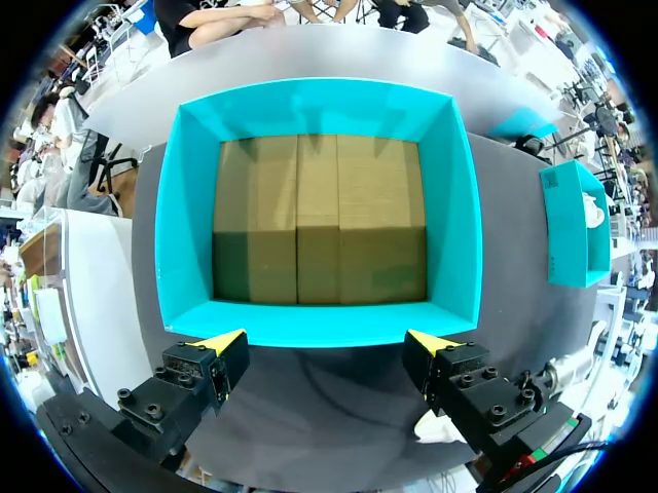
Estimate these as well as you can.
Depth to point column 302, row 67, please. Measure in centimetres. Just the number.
59.5
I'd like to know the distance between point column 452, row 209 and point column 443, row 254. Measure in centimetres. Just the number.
6.7
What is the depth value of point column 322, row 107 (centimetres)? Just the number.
25.7
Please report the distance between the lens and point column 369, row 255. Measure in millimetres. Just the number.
333
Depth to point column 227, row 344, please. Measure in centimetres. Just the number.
8.3
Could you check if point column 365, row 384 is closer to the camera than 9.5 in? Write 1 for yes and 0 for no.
0
